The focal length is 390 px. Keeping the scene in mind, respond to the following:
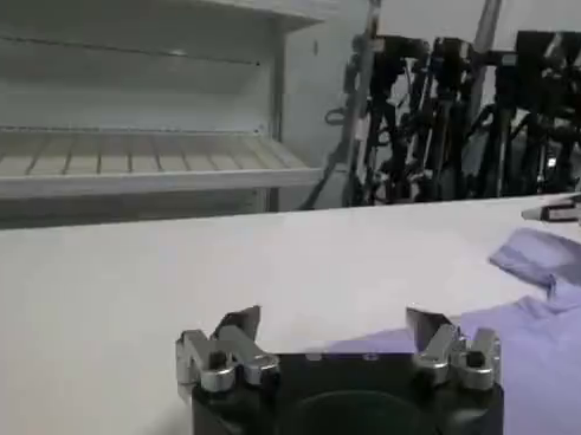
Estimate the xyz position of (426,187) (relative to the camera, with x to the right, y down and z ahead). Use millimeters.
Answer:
(446, -98, 1256)

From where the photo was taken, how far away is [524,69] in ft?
4.062

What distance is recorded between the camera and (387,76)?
1.070 m

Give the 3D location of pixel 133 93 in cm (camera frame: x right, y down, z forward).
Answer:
(-41.6, -32.8, 106.0)

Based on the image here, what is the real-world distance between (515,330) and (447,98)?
3.475 feet

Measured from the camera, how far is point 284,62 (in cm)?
112.9

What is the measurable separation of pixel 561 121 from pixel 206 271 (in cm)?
151.5

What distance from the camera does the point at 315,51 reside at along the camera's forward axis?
44.79 inches

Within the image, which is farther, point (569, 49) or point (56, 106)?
point (569, 49)

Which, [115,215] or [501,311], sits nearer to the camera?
[501,311]

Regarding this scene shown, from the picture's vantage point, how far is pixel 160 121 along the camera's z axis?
111.1cm

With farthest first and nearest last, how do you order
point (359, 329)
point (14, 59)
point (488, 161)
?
point (488, 161)
point (14, 59)
point (359, 329)

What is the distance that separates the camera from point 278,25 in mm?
1073

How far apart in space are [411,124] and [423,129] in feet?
0.505

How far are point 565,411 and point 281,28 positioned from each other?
1094mm

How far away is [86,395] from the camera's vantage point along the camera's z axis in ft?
0.760

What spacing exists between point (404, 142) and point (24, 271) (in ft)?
2.974

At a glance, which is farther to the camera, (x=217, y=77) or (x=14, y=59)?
(x=217, y=77)

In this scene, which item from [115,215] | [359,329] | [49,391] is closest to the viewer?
[49,391]

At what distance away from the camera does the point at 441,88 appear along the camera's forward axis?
3.994 feet

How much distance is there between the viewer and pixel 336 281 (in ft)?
1.213

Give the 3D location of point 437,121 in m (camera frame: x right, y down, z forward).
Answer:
(0.472, -0.309, 1.232)

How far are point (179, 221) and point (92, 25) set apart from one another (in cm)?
77.8
